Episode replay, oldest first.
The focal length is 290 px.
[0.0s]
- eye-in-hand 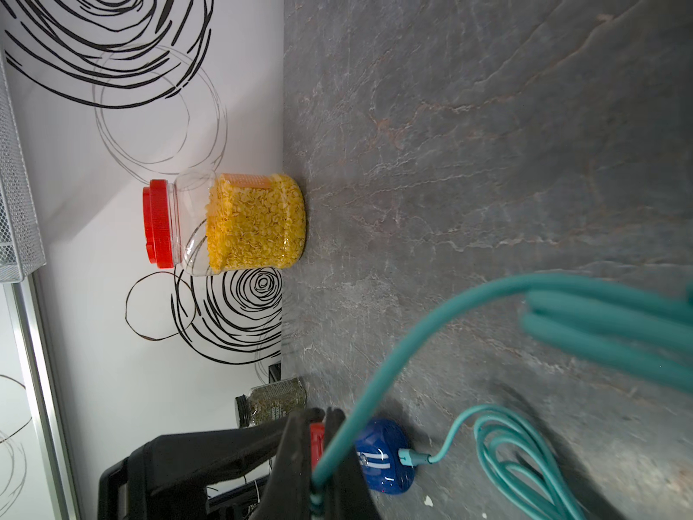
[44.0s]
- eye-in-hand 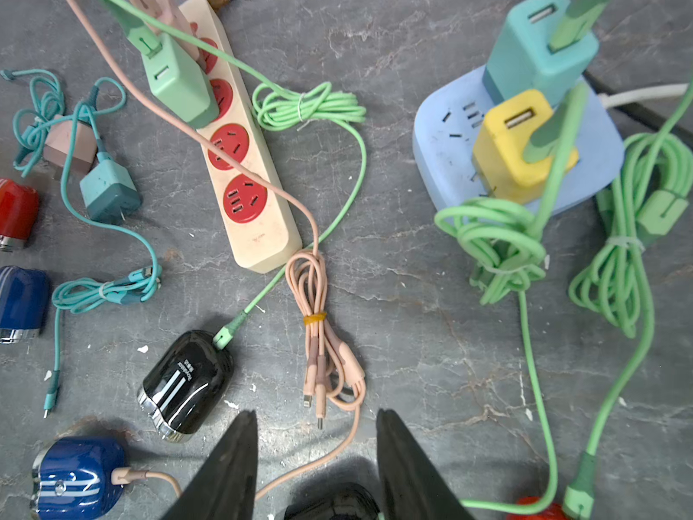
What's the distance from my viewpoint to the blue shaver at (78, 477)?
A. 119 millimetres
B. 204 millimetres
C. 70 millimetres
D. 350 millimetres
B
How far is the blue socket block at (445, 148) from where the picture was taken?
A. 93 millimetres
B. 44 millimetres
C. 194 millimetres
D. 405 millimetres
C
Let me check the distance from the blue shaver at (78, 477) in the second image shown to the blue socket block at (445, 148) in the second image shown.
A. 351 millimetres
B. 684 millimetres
A
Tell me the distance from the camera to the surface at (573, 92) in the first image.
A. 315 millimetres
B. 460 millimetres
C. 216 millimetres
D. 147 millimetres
D
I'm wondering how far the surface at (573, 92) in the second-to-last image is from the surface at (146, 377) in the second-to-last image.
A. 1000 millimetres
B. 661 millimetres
B
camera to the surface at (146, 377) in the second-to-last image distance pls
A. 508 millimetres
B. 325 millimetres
A
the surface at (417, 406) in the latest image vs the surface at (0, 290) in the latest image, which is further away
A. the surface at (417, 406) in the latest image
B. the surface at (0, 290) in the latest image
B
